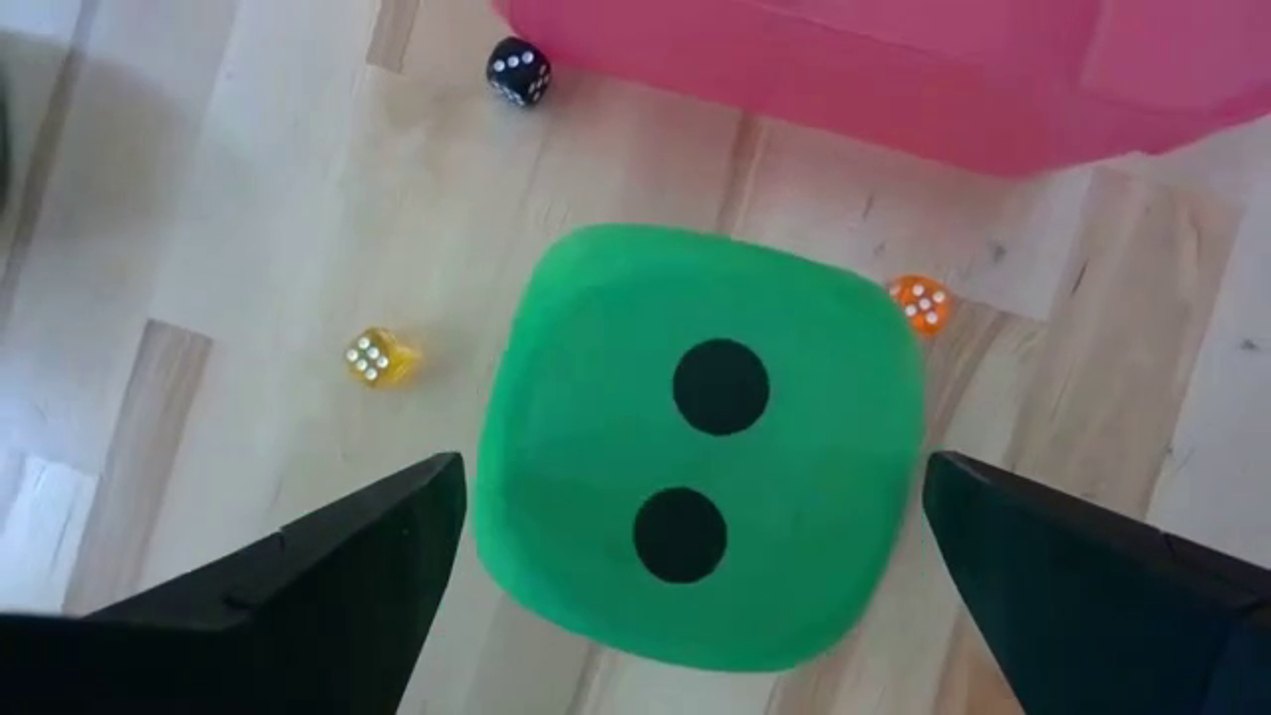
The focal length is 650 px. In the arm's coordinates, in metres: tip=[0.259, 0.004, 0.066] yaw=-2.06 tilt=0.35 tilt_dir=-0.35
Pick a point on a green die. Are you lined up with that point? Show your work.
Green die: pixel (696, 477)
Where the gripper would land: (700, 474)
Gap right in the picture: about -0.001 m
Gap up in the picture: about 0.000 m
Picture right, in the arm's axes = (cos(yaw), sin(yaw)) = (cos(-2.06), sin(-2.06)) = (-0.470, -0.883)
Picture up, in the arm's axes = (-sin(yaw), cos(yaw)) = (0.883, -0.470)
Move = gap right * picture right + gap up * picture up = -0.001 * (-0.470, -0.883) + 0.000 * (0.883, -0.470) = (0.000, 0.001) m
Goal = tip + move = (0.259, 0.004) + (0.000, 0.001) = (0.259, 0.005) m
Length of the move = sqrt(0.000^2 + 0.001^2) = 0.001 m
Lined up (within 0.02 m)? 0.001 < 0.02, so yes
